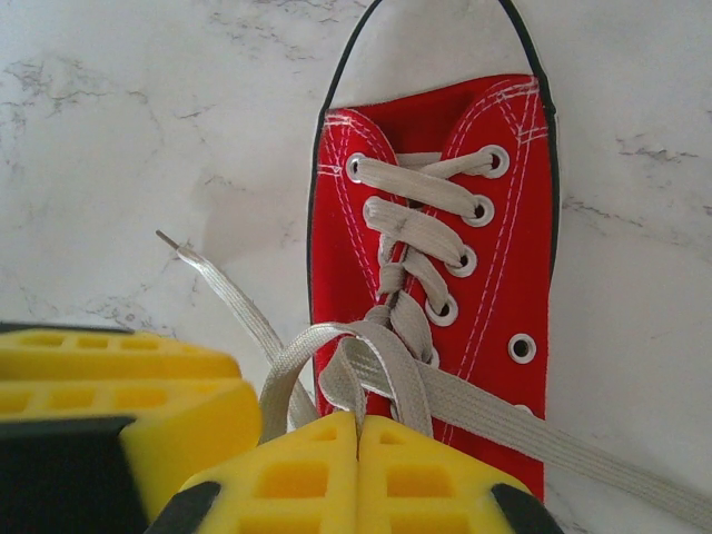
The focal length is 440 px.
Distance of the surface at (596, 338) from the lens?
147 millimeters
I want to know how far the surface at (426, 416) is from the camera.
109 millimeters
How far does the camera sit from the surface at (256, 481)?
67 millimeters
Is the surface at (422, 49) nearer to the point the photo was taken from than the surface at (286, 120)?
Yes
